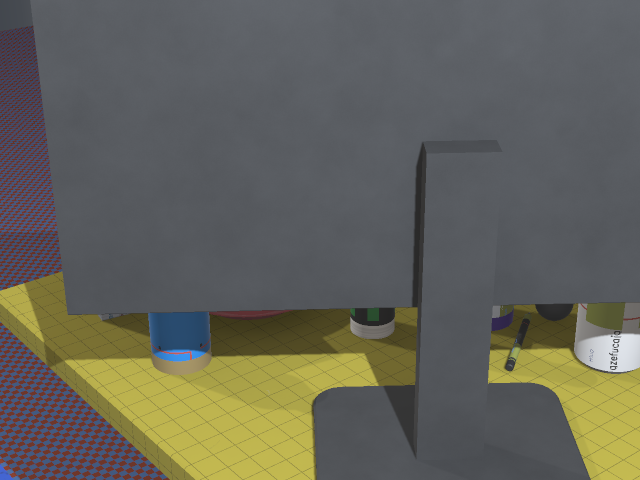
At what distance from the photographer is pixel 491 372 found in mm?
1080

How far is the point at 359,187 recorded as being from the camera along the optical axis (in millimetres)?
863

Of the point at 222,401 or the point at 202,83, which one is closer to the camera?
the point at 202,83

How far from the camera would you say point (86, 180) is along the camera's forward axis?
0.854 m

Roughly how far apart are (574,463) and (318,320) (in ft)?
1.091

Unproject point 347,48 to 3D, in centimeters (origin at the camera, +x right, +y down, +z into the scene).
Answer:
(2.0, -13.7, 81.7)

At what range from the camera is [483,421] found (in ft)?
3.039

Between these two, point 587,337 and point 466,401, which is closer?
point 466,401

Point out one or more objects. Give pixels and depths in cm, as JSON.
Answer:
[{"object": "pen", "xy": [518, 342], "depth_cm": 111.4}]

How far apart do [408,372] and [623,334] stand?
20.1 cm

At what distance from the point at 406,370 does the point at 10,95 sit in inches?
153.26

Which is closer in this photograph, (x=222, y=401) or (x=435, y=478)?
(x=435, y=478)

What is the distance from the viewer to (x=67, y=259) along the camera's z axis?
2.893 ft

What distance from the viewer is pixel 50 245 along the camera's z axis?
3.386 m

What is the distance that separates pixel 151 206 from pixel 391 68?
20.8 centimetres

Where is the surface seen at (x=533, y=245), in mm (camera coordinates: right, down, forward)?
(166, 4, 889)

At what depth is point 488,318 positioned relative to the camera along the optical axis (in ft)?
2.904

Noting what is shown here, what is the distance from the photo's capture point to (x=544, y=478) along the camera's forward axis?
918 millimetres
